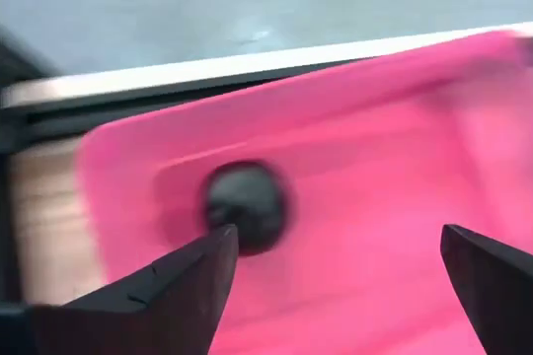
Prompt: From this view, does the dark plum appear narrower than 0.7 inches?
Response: no

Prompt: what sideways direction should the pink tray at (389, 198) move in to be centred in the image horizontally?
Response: left

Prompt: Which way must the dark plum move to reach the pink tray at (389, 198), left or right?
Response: right

